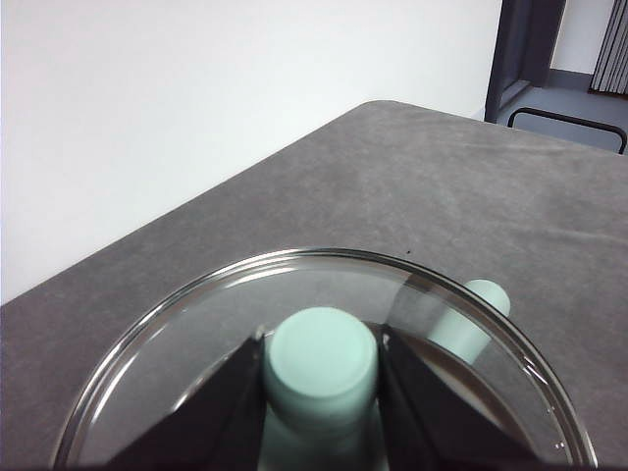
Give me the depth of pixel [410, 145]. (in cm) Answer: 69.2
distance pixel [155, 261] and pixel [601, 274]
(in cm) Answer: 46.9
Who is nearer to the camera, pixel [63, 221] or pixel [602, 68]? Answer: pixel [63, 221]
